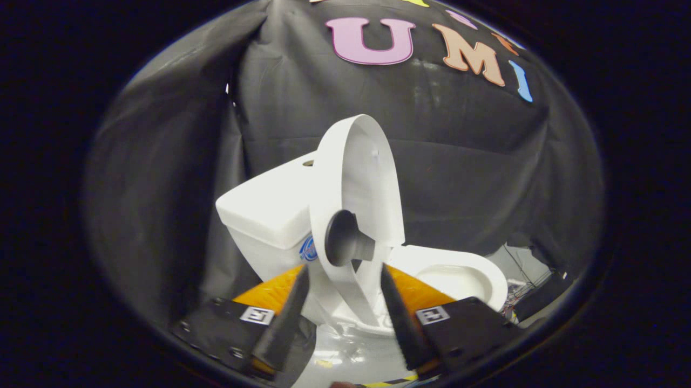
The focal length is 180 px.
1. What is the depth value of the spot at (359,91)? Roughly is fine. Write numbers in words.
Forty-five centimetres.
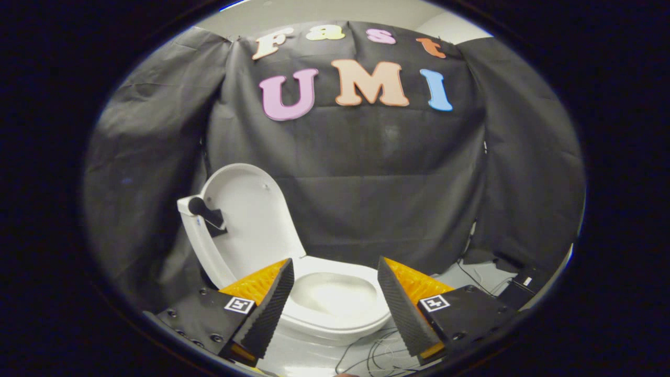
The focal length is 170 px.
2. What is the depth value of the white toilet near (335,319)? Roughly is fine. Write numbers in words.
Thirty centimetres.
